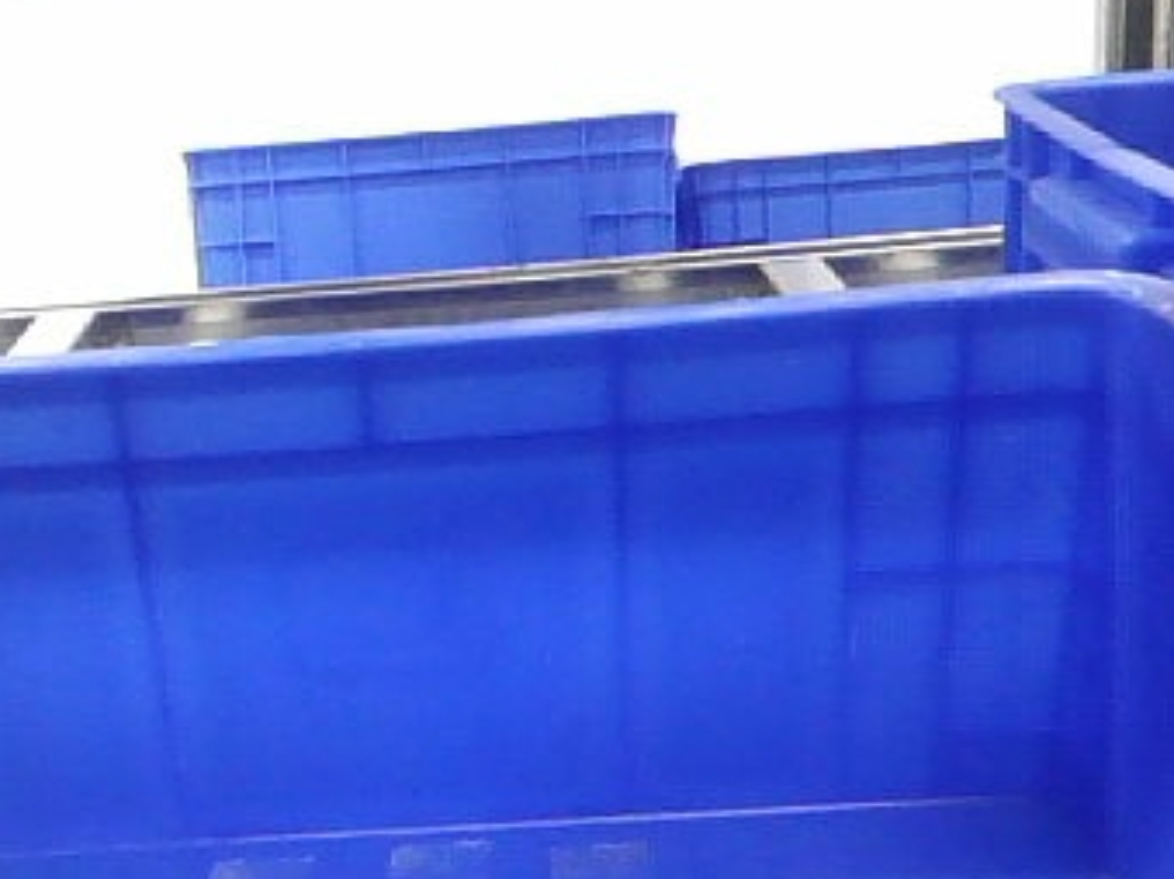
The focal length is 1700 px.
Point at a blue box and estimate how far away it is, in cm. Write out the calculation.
Position in the image: (580, 188)
Edges: (196, 221), (672, 182)
Size in pixels = √((672 − 196)² + (221 − 182)²) = 478 px
True size ≈ 41.6 cm
Depth = focal length × true size ÷ size in pixels = 1700 × 41.6 ÷ 478 = 147.9 cm
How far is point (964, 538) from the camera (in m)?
0.485
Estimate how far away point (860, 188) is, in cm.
178.0
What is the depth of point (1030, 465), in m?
0.476
